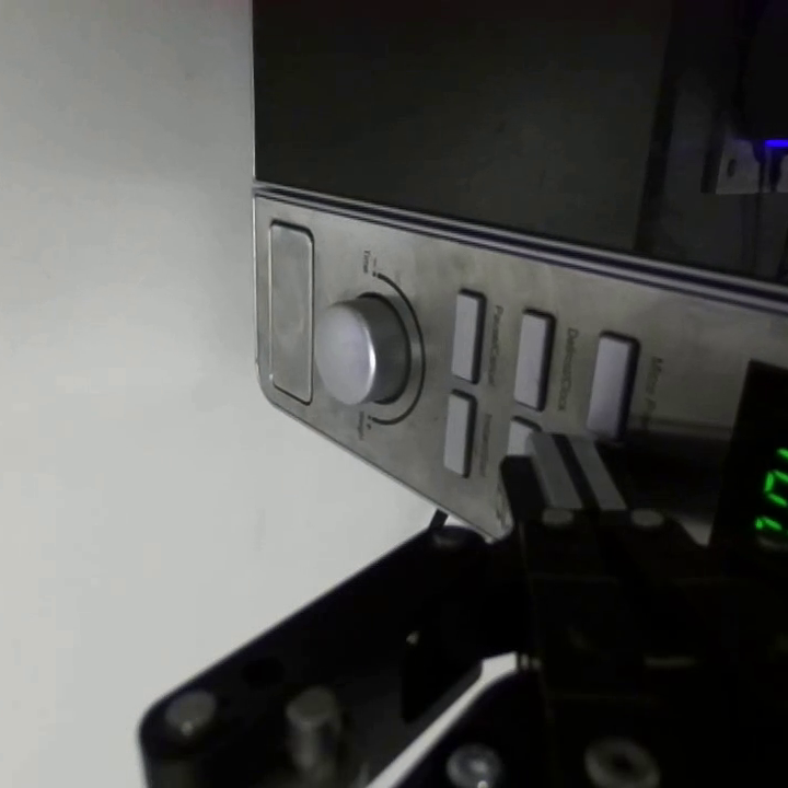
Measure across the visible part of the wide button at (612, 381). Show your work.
Physical size ~ 2.2 cm
Edge pixels: (604, 436), (619, 336)
Size in the image = sqrt((619 - 604)**2 + (436 - 336)**2) = 101 px
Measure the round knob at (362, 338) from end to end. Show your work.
Physical size ~ 3.0 cm
Edge pixels: (362, 297), (362, 403)
Size in the image = 403 - 297 = 106 px
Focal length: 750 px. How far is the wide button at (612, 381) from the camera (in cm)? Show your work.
Depth = focal length * physical size / size in the image = 750 * 2.2 / 101 = 16.3 cm
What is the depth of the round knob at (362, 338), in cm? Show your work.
Depth = focal length * physical size / size in the image = 750 * 3.0 / 106 = 21.2 cm
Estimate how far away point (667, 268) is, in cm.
14.6
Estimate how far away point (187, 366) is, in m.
0.280
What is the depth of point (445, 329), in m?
0.196
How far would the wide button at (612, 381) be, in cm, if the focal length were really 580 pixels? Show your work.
Depth = focal length * physical size / size in the image = 580 * 2.2 / 101 = 12.6 cm
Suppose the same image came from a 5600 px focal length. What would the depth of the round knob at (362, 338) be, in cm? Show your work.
Depth = focal length * physical size / size in the image = 5600 * 3.0 / 106 = 158.5 cm
